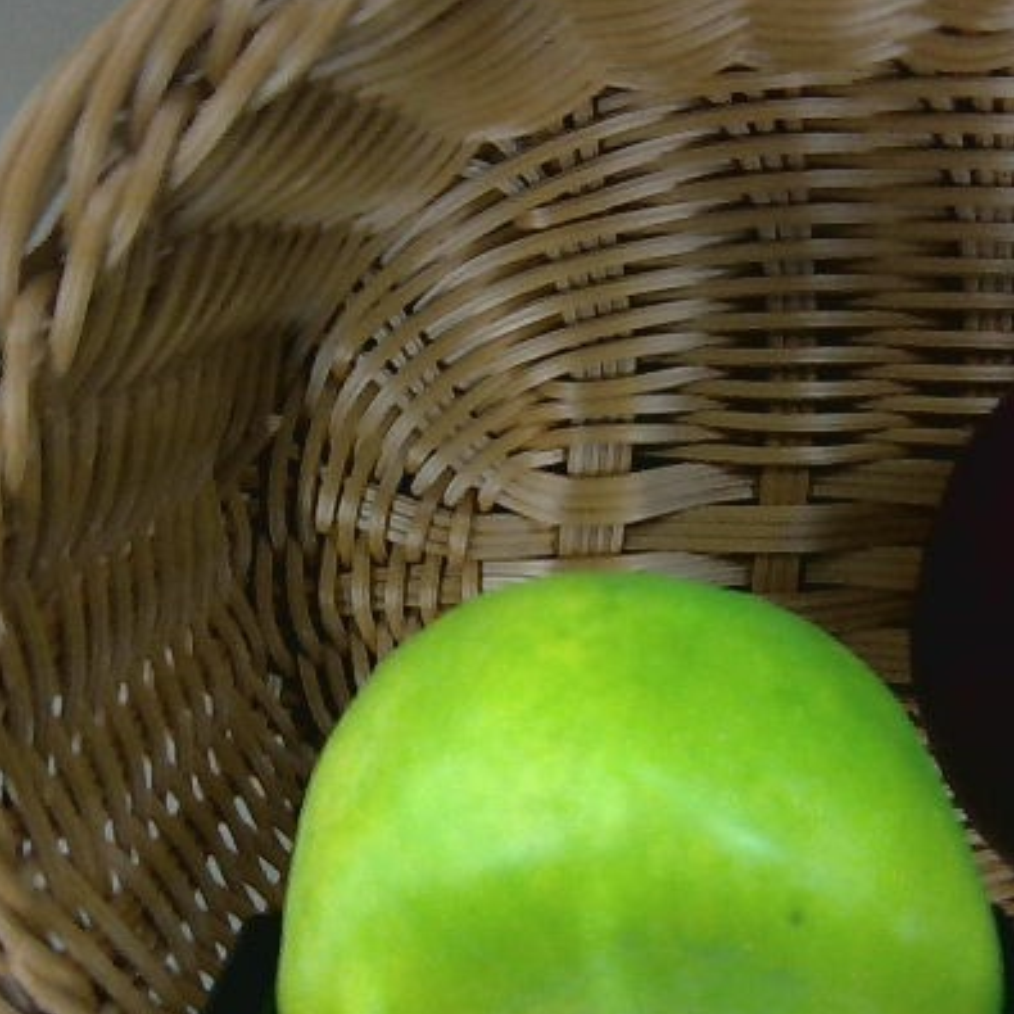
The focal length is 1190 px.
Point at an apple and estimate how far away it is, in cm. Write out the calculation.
Location: (635, 874)
Edges: (293, 854), (971, 854)
Size in the image = 971 - 293 = 678 px
Physical size ≈ 7.7 cm
Depth = focal length * physical size / size in the image = 1190 * 7.7 / 678 = 13.5 cm
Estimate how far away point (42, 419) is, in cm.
14.3
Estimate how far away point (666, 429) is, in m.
0.202
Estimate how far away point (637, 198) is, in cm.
19.2
